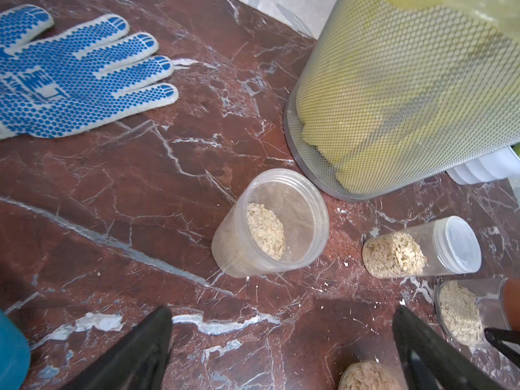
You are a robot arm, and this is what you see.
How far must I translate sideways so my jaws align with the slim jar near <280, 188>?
Left: 3 mm
